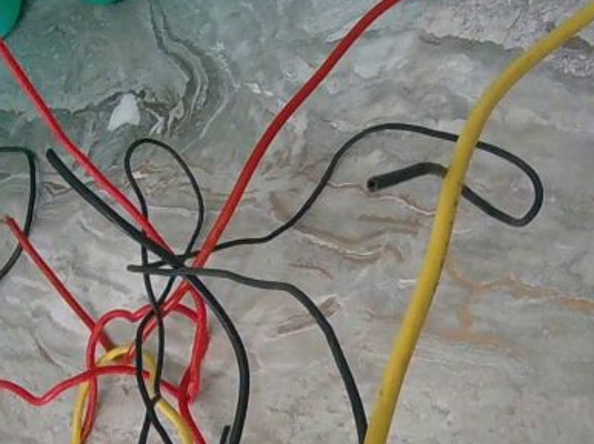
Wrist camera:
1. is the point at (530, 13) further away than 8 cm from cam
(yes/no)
Yes.
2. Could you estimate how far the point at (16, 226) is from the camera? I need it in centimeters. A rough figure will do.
Estimated at 31 cm.
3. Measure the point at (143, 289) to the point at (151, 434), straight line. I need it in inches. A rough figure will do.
About 2 in, straight-line.
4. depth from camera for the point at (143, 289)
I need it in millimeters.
The depth is 241 mm.
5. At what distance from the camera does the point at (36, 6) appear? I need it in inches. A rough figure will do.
15 in, roughly.
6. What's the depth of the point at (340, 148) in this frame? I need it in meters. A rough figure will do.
The point at (340, 148) sits about 0.21 m away.
